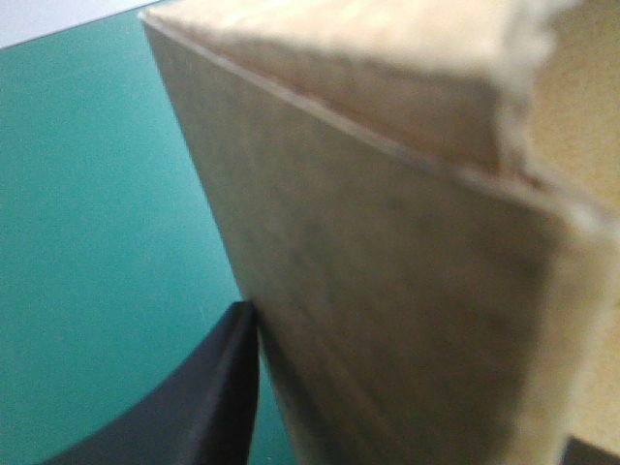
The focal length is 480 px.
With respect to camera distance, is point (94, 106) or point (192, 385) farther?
point (94, 106)

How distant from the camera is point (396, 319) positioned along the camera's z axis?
56 millimetres

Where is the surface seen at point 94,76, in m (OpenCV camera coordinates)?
(-0.198, -0.124, 0.453)

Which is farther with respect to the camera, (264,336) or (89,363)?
(89,363)

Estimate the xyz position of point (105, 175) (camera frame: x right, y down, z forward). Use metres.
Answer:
(-0.176, -0.029, 0.421)

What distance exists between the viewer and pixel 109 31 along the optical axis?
469 millimetres

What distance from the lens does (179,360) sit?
374 millimetres

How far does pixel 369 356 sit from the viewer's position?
0.065 m

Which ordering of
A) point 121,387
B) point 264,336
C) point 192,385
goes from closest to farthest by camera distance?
point 192,385 → point 264,336 → point 121,387

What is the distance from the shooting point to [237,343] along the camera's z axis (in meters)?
0.094

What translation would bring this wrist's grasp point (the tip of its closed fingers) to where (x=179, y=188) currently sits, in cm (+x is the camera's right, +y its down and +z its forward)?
(-11.1, -4.9, 29.6)

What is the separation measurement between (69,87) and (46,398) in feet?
0.889

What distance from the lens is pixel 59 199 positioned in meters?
0.416

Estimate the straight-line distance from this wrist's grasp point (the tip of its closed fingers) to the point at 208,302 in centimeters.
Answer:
28.1

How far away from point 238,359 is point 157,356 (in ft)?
1.025

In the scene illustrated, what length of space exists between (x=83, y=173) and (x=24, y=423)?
20.2cm

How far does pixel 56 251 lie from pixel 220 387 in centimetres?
37.5

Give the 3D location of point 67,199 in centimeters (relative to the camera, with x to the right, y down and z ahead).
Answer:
(-20.5, -0.8, 41.6)

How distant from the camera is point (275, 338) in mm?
104

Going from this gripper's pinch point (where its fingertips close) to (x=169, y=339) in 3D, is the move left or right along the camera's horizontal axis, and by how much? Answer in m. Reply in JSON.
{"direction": "left", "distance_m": 0.109}

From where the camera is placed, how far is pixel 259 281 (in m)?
0.098

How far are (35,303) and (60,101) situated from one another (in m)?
0.185

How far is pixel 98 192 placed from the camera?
0.417 meters

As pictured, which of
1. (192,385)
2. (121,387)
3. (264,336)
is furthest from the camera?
(121,387)

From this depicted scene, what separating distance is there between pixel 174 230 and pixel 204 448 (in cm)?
35.3

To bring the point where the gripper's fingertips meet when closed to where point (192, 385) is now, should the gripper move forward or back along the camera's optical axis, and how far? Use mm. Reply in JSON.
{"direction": "back", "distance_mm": 40}

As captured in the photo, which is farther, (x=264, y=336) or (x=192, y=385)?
(x=264, y=336)
